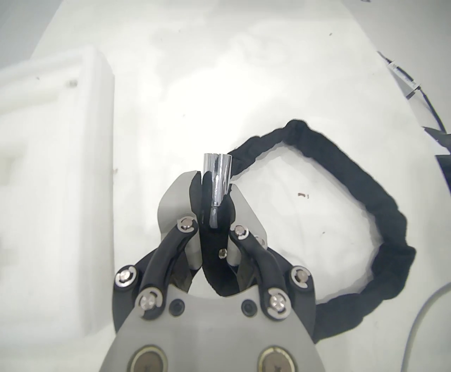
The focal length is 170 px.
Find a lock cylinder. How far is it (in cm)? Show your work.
Location: (217, 176)
Edge pixels: (212, 227), (218, 153)
Size in the image = √((218 − 212)² + (227 − 153)²) = 74 px
True size ≈ 5.0 cm
Depth = focal length × true size / size in the image = 170 × 5.0 / 74 = 11.5 cm
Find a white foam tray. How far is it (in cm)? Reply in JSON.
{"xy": [53, 176], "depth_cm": 15.1}
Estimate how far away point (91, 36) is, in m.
0.27
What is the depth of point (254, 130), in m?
0.21
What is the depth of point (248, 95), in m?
0.22
